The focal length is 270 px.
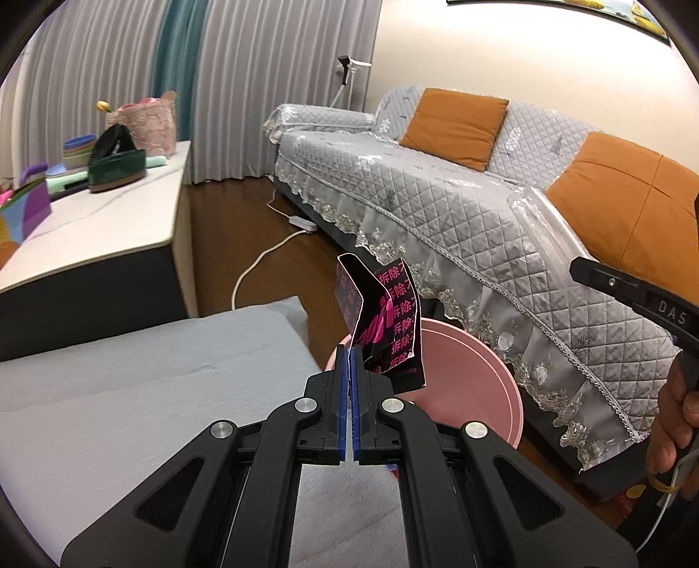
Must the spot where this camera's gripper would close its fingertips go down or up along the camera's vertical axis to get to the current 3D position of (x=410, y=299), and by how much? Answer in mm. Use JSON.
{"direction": "up", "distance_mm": 27}

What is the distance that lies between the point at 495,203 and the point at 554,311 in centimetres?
26.1

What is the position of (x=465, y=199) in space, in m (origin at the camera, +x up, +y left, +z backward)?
(0.182, -0.247, -0.518)

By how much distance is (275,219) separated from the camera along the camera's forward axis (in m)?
1.30

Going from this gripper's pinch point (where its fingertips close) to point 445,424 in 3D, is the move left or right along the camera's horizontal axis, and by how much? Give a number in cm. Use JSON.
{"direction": "right", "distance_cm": 3.0}

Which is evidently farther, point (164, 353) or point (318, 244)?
point (318, 244)

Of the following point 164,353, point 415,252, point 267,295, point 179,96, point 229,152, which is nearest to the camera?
point 164,353

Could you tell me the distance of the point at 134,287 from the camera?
207mm

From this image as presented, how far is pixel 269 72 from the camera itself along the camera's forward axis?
4.829 feet

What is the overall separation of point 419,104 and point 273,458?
156.0cm

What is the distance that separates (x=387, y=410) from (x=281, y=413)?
0.03 m

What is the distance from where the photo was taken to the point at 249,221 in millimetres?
1244

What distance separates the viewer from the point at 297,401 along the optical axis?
7.9 cm

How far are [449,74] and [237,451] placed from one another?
1.81 meters

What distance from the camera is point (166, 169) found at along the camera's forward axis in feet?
1.50

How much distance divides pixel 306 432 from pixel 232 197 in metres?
1.74

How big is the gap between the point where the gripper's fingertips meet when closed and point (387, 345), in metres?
0.02

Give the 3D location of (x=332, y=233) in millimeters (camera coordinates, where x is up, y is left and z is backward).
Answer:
(203, 68, -1047)

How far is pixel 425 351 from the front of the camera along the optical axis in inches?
15.54

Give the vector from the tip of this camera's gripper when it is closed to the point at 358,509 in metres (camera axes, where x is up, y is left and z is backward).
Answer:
(-0.124, -0.006, -0.010)

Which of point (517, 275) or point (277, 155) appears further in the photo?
point (277, 155)

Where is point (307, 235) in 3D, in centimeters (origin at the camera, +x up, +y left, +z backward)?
(22.2, 19.1, -118.0)

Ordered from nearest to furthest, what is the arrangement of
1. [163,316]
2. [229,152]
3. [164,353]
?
[164,353] < [163,316] < [229,152]

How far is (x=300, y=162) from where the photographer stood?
115.3 cm

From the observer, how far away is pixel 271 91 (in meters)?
1.58

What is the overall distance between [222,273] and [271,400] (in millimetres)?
768

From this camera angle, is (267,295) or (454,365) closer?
(454,365)
